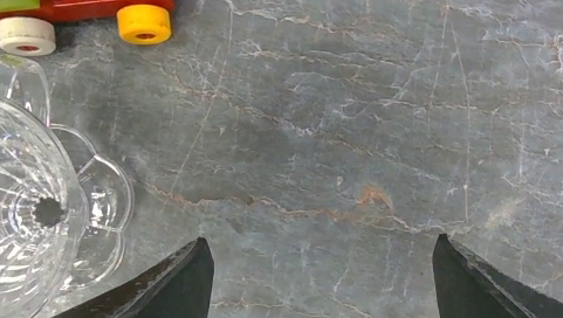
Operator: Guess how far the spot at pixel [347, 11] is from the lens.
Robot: 0.297m
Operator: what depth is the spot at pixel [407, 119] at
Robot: 0.290m
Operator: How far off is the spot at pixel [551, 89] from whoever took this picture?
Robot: 0.287m
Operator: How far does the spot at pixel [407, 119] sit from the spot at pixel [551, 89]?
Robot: 0.088m
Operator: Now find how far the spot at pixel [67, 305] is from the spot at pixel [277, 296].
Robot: 0.120m
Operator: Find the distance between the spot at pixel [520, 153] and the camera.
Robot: 0.284m
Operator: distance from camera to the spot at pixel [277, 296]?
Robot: 0.285m
